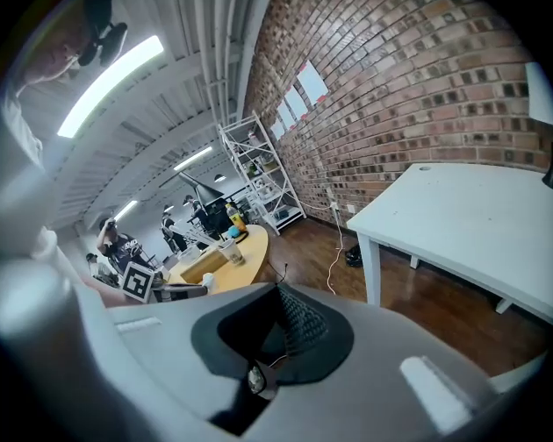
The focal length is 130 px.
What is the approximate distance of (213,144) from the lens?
12.125ft

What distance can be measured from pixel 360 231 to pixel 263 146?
2101 mm

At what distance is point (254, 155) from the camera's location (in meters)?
2.121

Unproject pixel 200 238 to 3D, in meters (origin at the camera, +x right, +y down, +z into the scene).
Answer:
(-0.313, 0.071, 0.497)

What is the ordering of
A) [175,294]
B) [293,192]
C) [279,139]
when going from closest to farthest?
1. [175,294]
2. [279,139]
3. [293,192]

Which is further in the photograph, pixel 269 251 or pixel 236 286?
pixel 269 251

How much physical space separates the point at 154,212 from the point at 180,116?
3.414 m

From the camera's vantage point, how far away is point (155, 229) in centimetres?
368.0

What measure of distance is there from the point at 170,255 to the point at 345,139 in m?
5.709

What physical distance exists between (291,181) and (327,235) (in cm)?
105.9

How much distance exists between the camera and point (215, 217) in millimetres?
1828

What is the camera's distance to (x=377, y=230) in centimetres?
30.8

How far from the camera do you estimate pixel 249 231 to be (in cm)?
82.1

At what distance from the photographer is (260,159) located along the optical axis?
7.309 feet

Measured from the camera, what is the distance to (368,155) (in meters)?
0.734

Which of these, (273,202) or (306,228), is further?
(273,202)

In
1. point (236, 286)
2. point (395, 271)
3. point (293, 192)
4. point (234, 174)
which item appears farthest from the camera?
point (234, 174)

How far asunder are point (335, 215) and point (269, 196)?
116.5 cm

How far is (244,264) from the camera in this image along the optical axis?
0.507 metres

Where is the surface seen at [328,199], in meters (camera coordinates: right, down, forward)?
(0.610, -0.250, 1.460)

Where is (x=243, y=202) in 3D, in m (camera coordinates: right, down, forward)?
(-1.025, -0.587, 3.991)

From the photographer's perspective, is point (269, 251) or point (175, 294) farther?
point (269, 251)

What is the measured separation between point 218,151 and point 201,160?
2.111 ft
